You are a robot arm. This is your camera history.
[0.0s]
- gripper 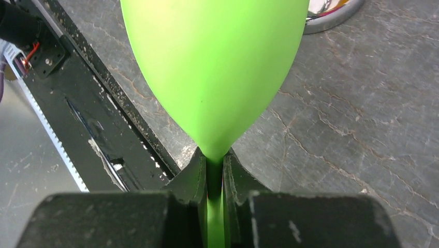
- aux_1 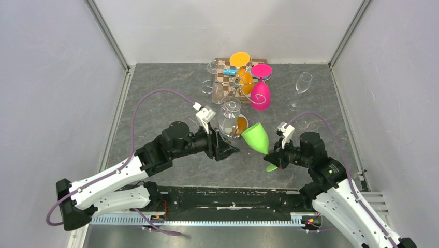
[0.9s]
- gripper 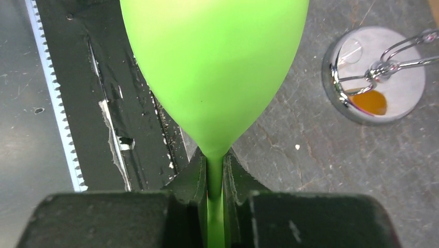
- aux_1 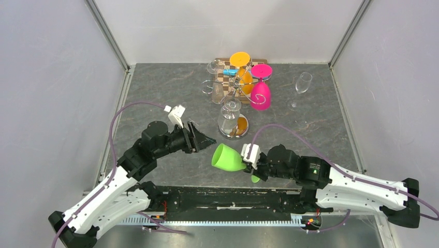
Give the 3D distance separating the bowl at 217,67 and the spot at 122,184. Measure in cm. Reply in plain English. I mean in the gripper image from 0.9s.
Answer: Looks like 26.0 cm.
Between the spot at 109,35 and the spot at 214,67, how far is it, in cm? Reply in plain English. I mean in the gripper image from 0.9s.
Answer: I'd say 29.4 cm.
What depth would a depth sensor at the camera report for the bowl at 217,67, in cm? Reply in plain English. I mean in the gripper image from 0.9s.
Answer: I'd say 7.7 cm.
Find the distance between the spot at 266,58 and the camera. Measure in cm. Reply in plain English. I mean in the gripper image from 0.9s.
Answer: Approximately 8.0 cm.
